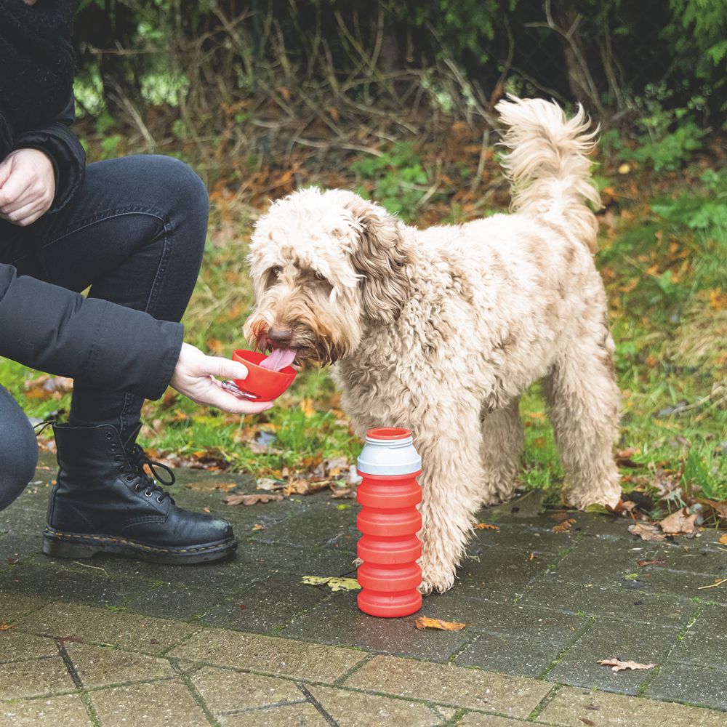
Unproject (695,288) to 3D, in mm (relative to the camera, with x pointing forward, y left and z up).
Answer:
(6605, -2286, 513)

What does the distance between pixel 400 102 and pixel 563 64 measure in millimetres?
1493

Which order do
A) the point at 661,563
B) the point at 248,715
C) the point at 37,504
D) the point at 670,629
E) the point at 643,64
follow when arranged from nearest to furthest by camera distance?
the point at 248,715, the point at 670,629, the point at 661,563, the point at 37,504, the point at 643,64

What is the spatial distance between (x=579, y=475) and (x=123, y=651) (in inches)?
90.3

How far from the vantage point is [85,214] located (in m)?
3.34

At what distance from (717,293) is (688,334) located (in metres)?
0.43

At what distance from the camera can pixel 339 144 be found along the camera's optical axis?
8844 millimetres

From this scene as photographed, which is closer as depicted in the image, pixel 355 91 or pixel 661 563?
pixel 661 563

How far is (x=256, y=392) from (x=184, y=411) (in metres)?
3.25

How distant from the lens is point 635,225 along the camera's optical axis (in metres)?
7.33

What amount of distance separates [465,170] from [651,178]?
1.55m

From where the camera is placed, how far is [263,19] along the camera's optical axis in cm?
914

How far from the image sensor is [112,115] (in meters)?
10.1

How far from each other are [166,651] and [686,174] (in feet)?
21.1

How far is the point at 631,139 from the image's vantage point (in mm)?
8281

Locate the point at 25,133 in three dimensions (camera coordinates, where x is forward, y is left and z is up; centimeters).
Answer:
(311, 110, 75)

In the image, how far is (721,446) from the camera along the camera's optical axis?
5086 mm

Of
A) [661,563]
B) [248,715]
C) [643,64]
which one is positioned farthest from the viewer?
[643,64]

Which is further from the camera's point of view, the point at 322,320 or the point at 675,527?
the point at 675,527

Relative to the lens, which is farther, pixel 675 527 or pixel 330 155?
pixel 330 155

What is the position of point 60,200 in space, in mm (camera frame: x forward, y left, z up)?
(3201, 1011, 545)

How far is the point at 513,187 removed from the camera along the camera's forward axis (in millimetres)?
4738

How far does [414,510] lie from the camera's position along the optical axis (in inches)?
126
